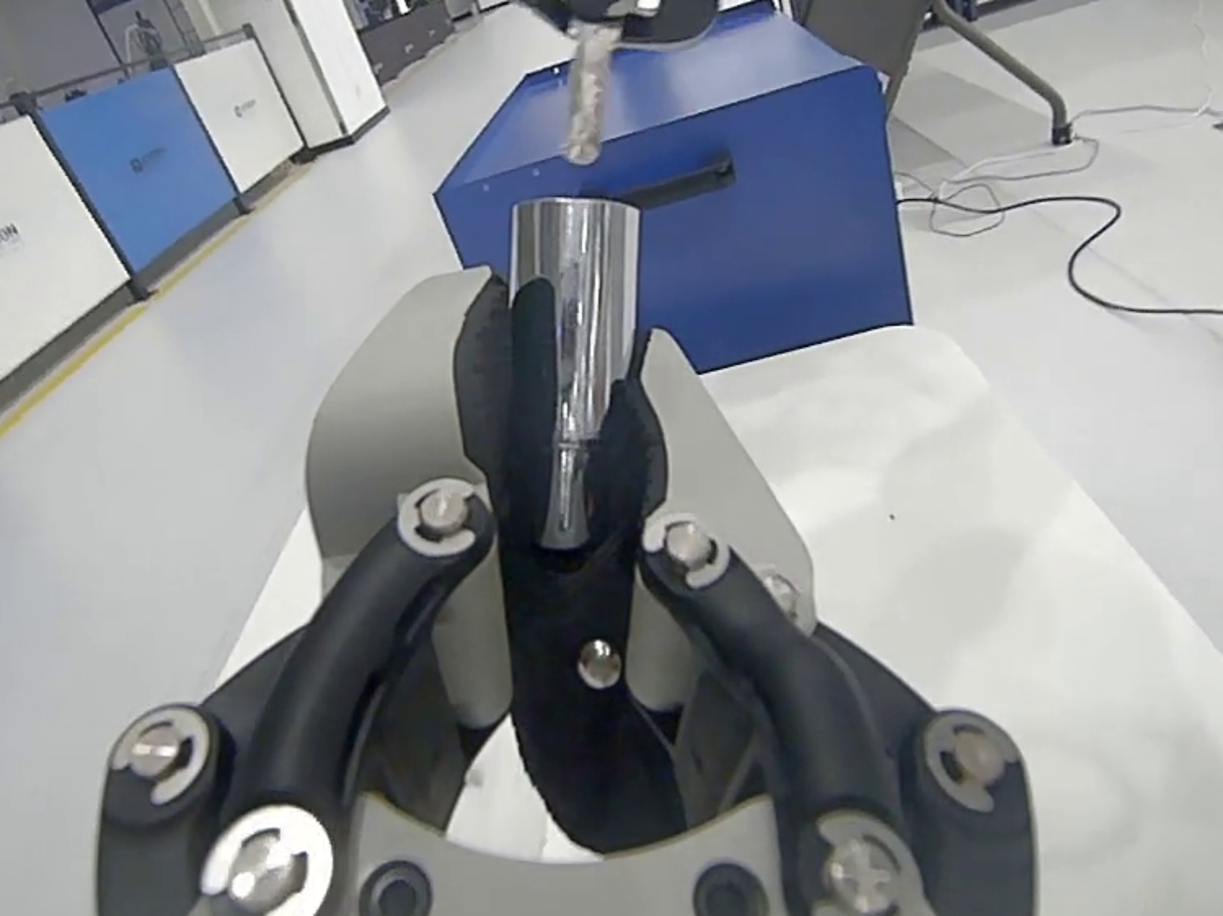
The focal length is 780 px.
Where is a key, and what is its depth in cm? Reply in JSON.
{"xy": [586, 92], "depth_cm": 15.9}
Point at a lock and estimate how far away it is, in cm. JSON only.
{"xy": [571, 328], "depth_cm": 11.2}
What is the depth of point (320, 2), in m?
5.898
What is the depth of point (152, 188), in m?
4.536
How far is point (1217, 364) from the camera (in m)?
1.355
